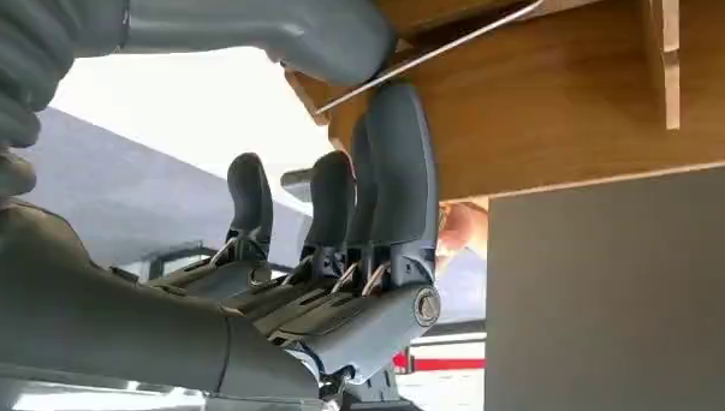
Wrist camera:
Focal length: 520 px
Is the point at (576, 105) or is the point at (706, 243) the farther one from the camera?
the point at (706, 243)

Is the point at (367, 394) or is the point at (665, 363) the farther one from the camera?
the point at (367, 394)

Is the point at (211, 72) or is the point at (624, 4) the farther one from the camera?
the point at (211, 72)

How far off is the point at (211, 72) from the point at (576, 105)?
25.3 centimetres

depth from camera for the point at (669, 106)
14.2 centimetres

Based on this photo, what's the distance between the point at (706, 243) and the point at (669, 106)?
17.1 centimetres

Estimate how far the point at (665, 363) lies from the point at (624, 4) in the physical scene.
18.0 centimetres

